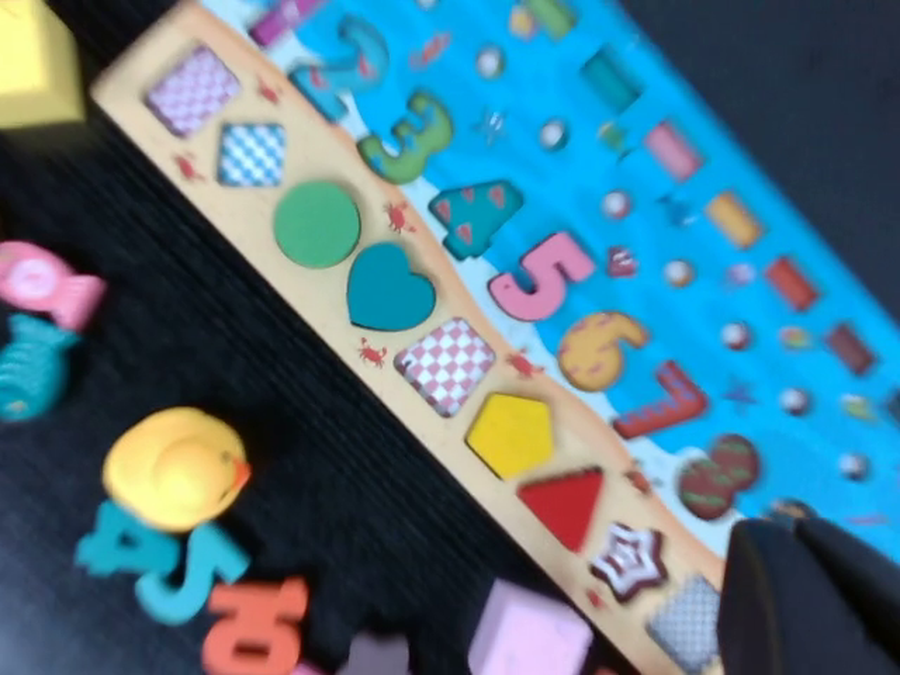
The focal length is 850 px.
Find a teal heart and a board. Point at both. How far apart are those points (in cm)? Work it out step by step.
Teal heart: at (388, 298), depth ~ 34.4 cm
Board: at (532, 242), depth ~ 35.3 cm
Difference across the image ~ 6.4 cm
Depth difference = 35.3 - 34.4 = 0.9 cm
Straight-line distance = sqrt(difference across the image**2 + depth difference**2) = sqrt(6.4**2 + 0.9**2) = 6.5 cm
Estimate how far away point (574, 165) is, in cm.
35.5
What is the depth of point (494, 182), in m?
0.352
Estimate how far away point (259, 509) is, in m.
0.342
